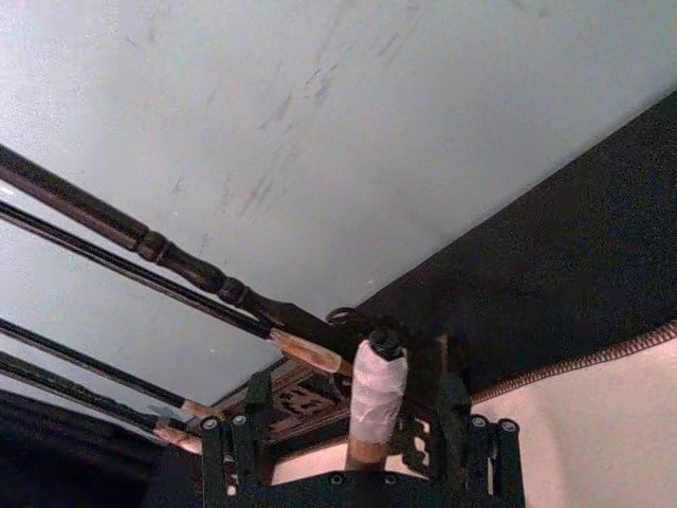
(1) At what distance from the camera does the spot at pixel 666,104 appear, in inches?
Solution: 9.7in
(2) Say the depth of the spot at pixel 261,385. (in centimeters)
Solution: 15.2cm
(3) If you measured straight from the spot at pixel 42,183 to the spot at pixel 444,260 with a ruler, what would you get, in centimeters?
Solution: 28.8cm
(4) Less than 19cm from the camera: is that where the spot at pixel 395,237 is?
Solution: no
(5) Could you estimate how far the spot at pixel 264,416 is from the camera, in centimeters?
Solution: 14.4cm
